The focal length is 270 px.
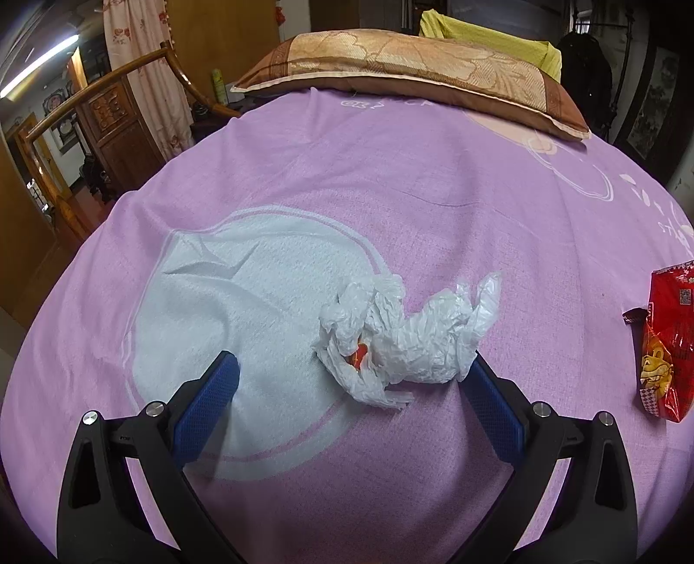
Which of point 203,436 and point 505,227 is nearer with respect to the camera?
point 203,436

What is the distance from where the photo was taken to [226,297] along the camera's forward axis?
0.129 meters

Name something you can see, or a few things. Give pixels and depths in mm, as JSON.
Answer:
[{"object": "bed", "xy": [391, 195], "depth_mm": 178}, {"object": "crumpled white bag", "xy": [408, 339], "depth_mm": 89}]

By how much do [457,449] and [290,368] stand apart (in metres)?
0.080

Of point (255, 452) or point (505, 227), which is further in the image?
point (505, 227)

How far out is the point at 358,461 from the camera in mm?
88

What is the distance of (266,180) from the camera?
0.191 meters

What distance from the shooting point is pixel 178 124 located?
117.2cm

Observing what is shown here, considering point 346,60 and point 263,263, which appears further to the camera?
point 346,60

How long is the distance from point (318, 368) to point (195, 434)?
5.9 cm

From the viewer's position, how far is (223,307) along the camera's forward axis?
12.6cm

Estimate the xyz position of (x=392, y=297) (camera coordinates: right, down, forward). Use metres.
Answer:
(0.018, 0.008, 0.104)

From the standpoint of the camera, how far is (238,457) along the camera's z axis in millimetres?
86

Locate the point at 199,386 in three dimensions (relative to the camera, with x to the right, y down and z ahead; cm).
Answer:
(-5.2, 3.8, 7.8)

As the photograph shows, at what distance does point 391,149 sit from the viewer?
21.8 centimetres

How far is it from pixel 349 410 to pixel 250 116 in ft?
1.091

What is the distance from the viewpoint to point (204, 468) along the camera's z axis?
0.081 metres

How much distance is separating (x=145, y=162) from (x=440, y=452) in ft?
3.026
